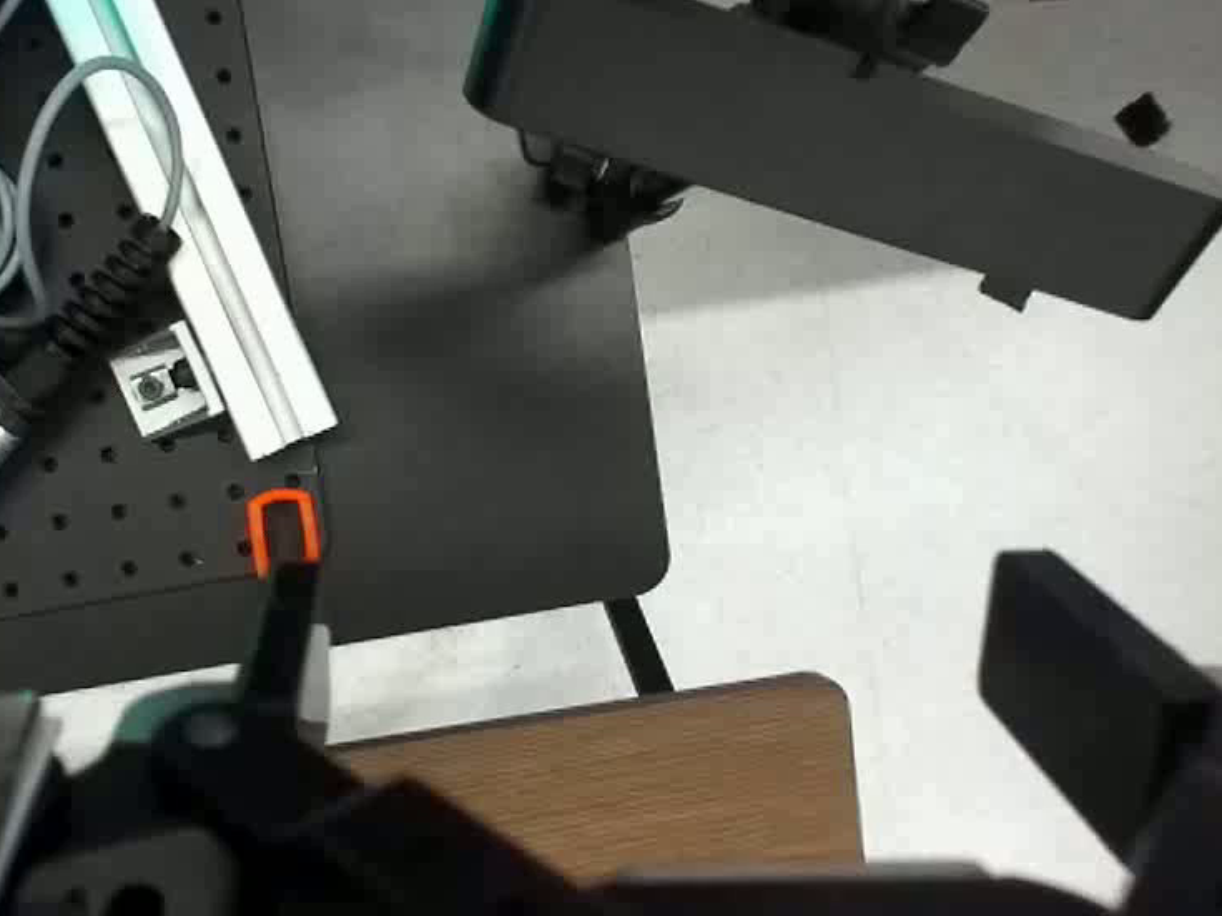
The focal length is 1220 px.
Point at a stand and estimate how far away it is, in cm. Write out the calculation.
Location: (840, 133)
Opposite edges: (475, 49), (1195, 170)
Size in pixels = sqrt((1195 - 475)^2 + (170 - 49)^2) = 730 px
Actual size ≈ 16.5 cm
Distance = focal length * actual size / size in pixels = 1220 * 16.5 / 730 = 27.6 cm
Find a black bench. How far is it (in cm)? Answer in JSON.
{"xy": [473, 448], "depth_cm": 56.2}
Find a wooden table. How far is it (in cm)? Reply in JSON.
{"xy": [709, 772], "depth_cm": 62.6}
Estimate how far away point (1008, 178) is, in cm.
27.1
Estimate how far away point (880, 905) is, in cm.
9.3
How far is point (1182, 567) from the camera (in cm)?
141.8
